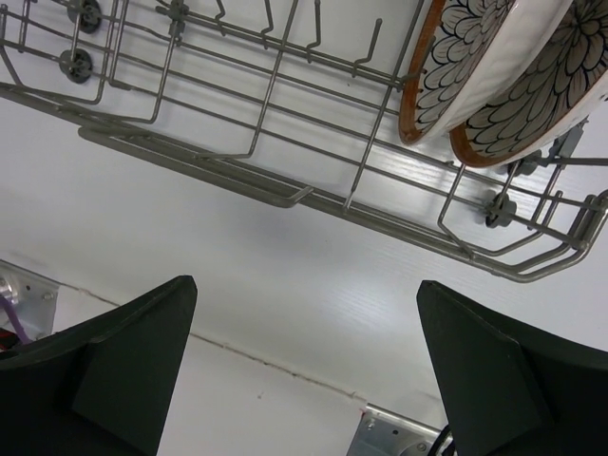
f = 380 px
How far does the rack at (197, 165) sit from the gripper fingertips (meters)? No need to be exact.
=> 0.12 metres
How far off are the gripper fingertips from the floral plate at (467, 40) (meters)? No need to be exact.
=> 0.25 metres
